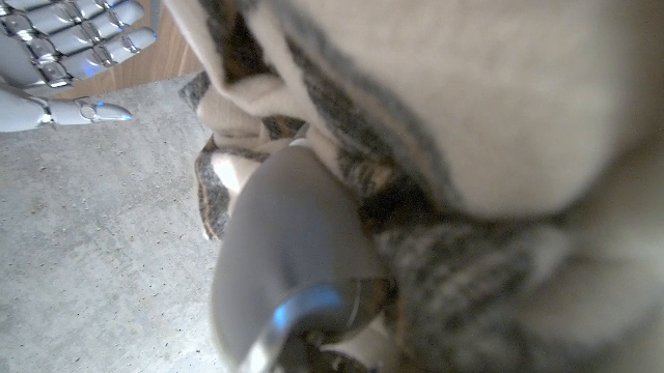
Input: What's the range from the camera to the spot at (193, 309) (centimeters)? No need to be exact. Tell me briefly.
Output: The range from the camera to the spot at (193, 309) is 73 centimeters.
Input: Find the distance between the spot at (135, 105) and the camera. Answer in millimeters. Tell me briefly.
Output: The spot at (135, 105) appears at a camera distance of 682 millimeters.
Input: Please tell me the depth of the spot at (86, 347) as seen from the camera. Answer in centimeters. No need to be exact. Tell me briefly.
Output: The camera sees the spot at (86, 347) at a depth of 59 centimeters.
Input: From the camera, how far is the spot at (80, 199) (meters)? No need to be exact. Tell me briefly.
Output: The distance from the camera to the spot at (80, 199) is 0.60 meters.
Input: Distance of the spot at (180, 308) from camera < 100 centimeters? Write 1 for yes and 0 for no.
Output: 1
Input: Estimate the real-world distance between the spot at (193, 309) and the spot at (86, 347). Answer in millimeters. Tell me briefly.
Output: The real-world distance between the spot at (193, 309) and the spot at (86, 347) is approximately 236 millimeters.
